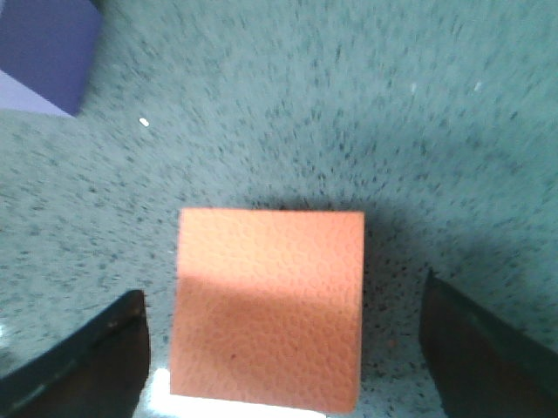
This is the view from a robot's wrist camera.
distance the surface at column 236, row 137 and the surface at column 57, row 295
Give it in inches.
4.6 inches
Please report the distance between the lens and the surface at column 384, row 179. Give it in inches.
7.6 inches
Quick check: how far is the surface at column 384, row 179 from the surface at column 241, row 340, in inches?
4.0 inches
